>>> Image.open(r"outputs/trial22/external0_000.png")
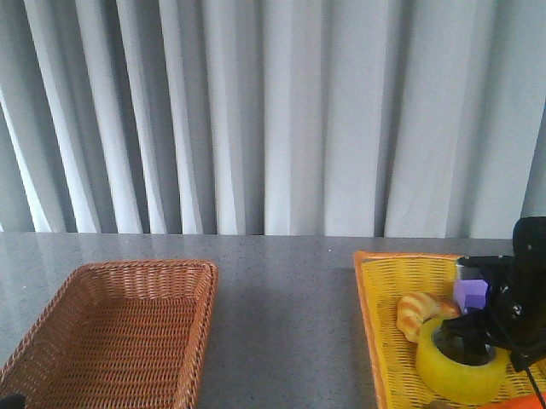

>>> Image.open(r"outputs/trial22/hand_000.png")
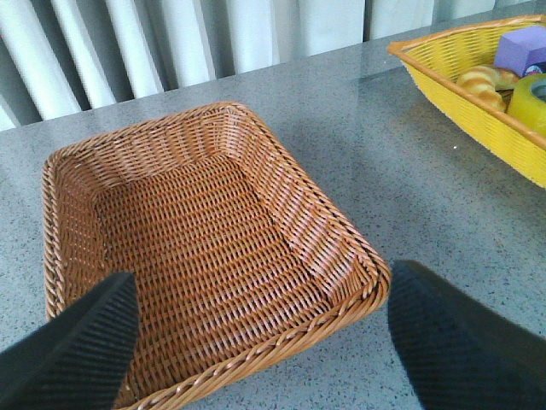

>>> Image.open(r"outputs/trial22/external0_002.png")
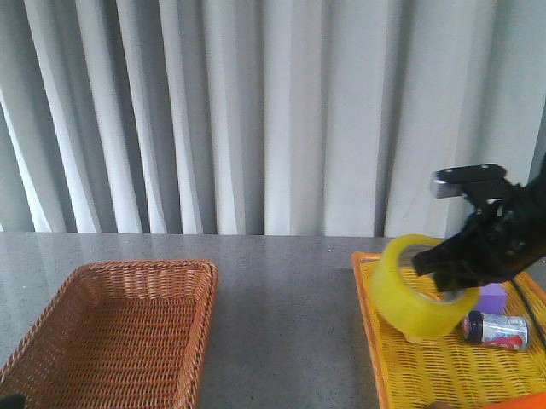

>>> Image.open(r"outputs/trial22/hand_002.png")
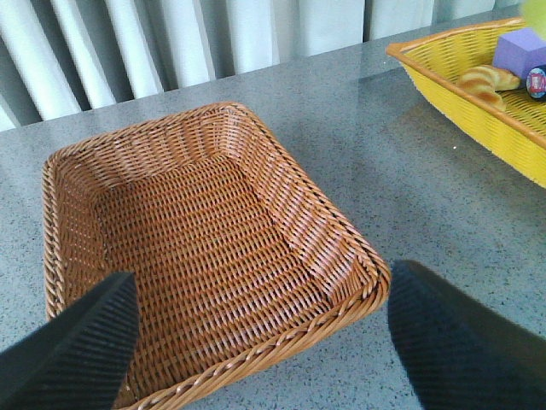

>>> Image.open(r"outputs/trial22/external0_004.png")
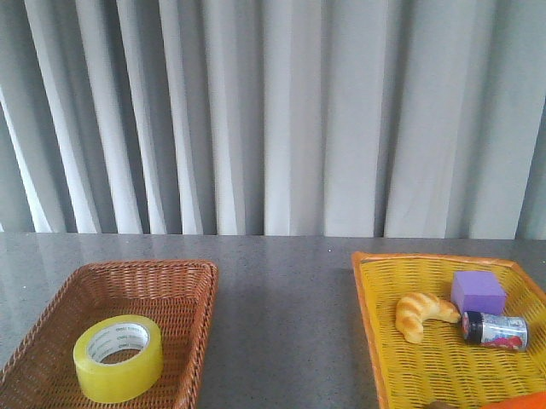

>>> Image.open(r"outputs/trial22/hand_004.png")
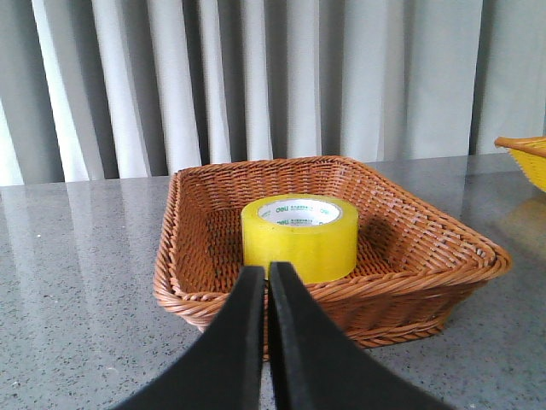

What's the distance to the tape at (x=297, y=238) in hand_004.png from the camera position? Approx. 0.350 m
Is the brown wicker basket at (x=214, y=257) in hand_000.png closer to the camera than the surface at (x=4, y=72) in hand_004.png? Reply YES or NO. YES
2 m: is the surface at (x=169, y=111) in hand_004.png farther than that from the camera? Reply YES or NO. NO
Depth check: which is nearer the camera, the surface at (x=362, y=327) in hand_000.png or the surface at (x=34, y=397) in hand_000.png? The surface at (x=34, y=397) in hand_000.png
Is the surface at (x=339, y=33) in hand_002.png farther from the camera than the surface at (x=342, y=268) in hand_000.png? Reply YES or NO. YES
